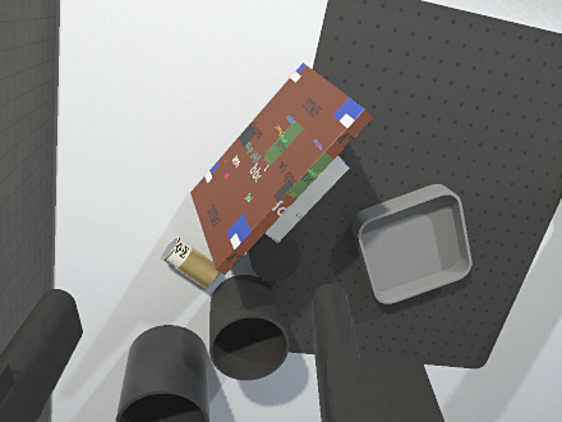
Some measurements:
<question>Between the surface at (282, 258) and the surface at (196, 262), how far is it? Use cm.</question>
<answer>8.2cm</answer>
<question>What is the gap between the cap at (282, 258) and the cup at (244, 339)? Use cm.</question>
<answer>0.9cm</answer>
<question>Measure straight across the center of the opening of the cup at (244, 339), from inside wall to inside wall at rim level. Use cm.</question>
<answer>6.7cm</answer>
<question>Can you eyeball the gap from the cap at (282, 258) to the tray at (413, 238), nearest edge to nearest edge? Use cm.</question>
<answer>5.7cm</answer>
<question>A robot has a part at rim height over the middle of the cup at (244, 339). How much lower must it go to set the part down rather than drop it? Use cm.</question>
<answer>7.3cm</answer>
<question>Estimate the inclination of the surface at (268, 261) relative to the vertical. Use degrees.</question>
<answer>90°</answer>
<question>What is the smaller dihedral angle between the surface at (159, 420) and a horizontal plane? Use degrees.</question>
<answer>90°</answer>
